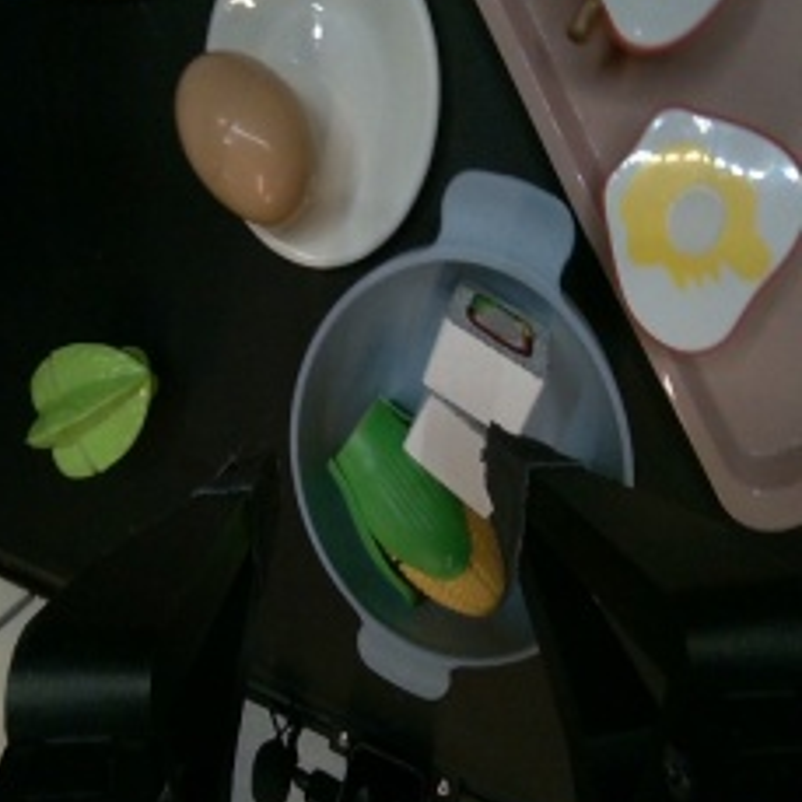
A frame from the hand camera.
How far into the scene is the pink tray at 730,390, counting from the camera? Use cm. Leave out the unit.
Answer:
21.1
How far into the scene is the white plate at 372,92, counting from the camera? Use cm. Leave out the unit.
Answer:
22.7
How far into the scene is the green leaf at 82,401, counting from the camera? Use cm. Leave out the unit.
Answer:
29.5
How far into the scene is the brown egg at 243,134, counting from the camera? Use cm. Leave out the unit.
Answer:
21.2
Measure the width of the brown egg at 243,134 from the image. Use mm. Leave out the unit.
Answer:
47
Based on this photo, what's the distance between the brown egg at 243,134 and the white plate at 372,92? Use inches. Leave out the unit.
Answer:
2.2
